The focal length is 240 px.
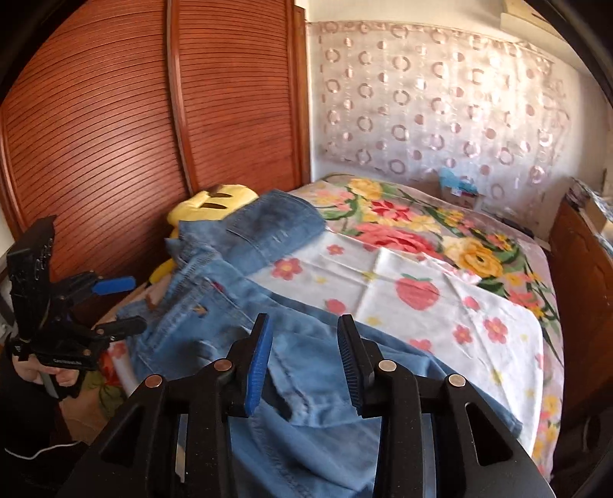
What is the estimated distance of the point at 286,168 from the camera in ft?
4.267

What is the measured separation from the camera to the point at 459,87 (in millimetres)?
1156

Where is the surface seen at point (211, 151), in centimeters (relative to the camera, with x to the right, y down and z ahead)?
(-38.6, -43.9, 86.2)

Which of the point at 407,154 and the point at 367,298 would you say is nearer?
the point at 367,298

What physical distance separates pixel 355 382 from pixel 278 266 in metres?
0.345

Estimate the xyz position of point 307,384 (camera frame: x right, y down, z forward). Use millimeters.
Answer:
(1, 128, 227)

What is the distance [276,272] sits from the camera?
40.0 cm

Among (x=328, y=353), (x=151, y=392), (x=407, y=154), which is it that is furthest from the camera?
(x=407, y=154)

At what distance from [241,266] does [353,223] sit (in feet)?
2.349

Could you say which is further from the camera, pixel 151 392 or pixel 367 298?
pixel 367 298

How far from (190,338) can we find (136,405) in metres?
0.237

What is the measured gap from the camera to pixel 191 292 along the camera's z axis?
0.294m

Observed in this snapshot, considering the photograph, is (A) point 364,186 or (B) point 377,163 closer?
(A) point 364,186

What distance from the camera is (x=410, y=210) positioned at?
113.3 cm

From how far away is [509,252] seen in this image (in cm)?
84.4

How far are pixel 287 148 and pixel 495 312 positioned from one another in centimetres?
125.4

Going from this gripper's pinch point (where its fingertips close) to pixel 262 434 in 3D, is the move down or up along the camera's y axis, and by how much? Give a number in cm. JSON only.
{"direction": "down", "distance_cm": 12.6}

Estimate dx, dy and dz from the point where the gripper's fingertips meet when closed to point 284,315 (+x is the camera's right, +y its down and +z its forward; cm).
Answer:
(-2.8, 3.2, 17.1)

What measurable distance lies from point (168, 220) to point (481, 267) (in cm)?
113.9

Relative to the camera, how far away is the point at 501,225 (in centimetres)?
102.7

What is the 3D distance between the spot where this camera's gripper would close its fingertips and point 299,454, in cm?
14.9

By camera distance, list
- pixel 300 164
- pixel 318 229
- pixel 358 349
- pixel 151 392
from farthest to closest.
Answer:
pixel 300 164, pixel 318 229, pixel 358 349, pixel 151 392

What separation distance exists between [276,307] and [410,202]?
44.64 inches

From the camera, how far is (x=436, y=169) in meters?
1.656

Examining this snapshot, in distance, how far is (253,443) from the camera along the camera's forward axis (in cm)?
17.4

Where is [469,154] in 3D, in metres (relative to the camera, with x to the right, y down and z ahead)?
(1.246, -0.806, 1.418)

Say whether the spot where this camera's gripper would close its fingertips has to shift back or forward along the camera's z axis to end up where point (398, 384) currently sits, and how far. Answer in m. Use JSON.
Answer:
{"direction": "back", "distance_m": 0.063}
